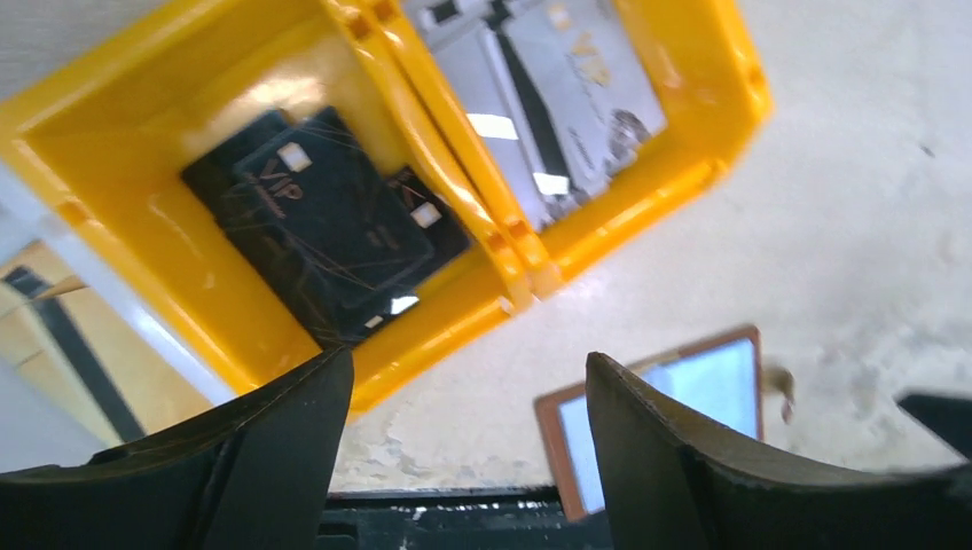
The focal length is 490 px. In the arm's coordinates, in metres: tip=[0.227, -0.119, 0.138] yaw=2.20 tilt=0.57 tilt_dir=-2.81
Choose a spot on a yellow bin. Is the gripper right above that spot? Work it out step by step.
Yellow bin: at (83, 166)
Spot straight below the gripper: (436, 262)
Gap right in the picture ≈ -0.124 m
Gap up in the picture ≈ 0.053 m
Picture right, in the arm's axes = (cos(yaw), sin(yaw)) = (cos(2.20), sin(2.20)) = (-0.589, 0.808)
Picture up, in the arm's axes = (-sin(yaw), cos(yaw)) = (-0.808, -0.589)
Move = gap right × picture right + gap up × picture up = -0.124 × (-0.589, 0.808) + 0.053 × (-0.808, -0.589) = (0.030, -0.131) m
New position = tip + move = (0.227, -0.119) + (0.030, -0.131) = (0.257, -0.250) m
Distance to move = √(0.030² + (-0.131)²) = 0.134 m
Lined up (within 0.02 m)? 0.134 ≥ 0.02, so no
